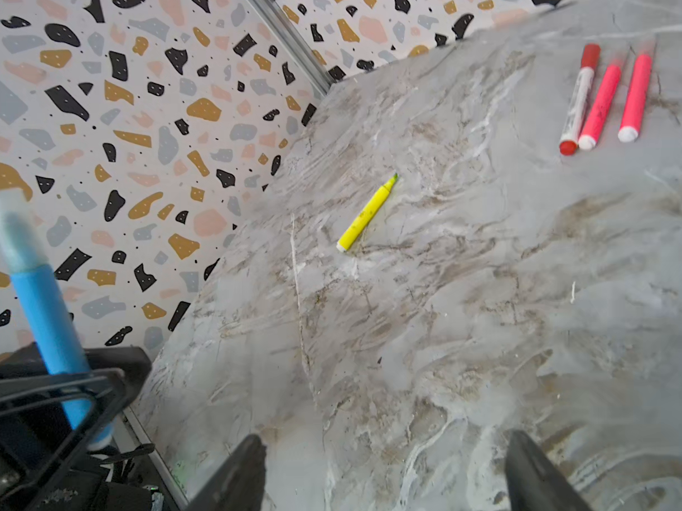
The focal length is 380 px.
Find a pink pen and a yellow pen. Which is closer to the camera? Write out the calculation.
Pink pen: at (606, 91), depth ≈ 37.1 cm
Yellow pen: at (380, 195), depth ≈ 49.9 cm
Compare the depths: 37.1 < 49.9
Closer to the camera: pink pen
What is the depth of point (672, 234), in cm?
27.7
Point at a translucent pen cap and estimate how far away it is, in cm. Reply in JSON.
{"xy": [8, 214], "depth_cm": 17.1}
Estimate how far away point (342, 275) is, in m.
0.47
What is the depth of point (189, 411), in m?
0.50
